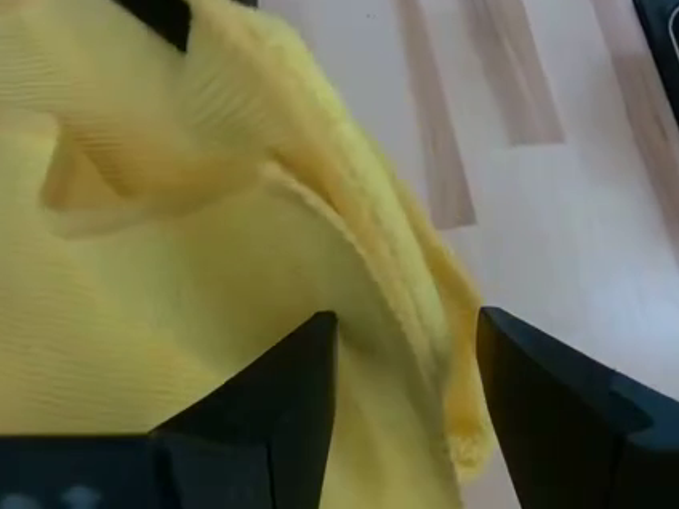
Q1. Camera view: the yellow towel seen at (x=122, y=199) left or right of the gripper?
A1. In this image, the yellow towel seen at (x=122, y=199) sits on the gripper's left.

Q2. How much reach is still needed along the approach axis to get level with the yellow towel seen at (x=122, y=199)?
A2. The axial distance from the jaws to the yellow towel seen at (x=122, y=199) is 3.8 centimeters.

